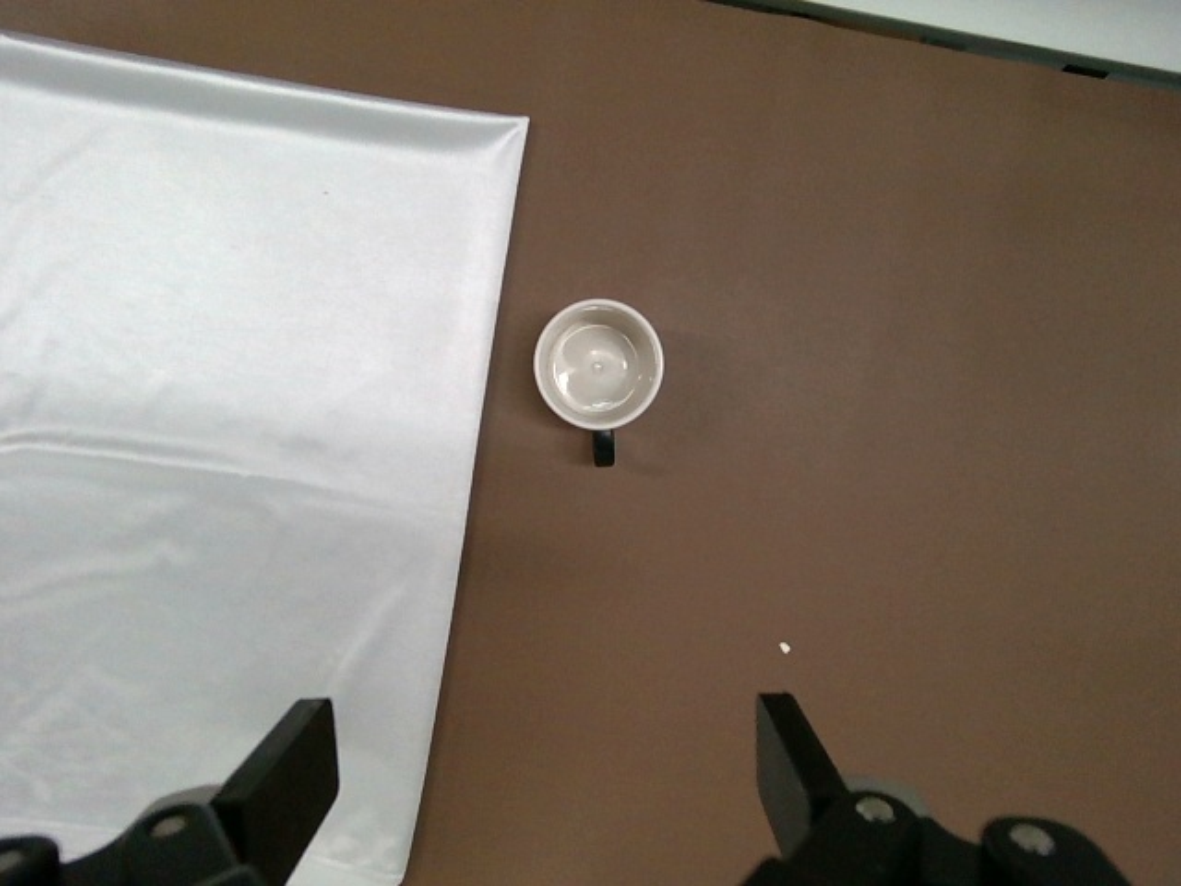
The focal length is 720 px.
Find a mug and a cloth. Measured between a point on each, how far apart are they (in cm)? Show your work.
Mug: at (596, 359), depth ~ 59.9 cm
Cloth: at (251, 268), depth ~ 59.7 cm
Difference in the image plane ~ 30.0 cm
Depth difference = 59.9 - 59.7 = 0.2 cm
Total distance = sqrt(difference in the image plane**2 + depth difference**2) = sqrt(30.0**2 + 0.2**2) = 30.0 cm
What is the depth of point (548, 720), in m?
0.63
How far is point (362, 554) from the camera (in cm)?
61.5
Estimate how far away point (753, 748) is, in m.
0.63
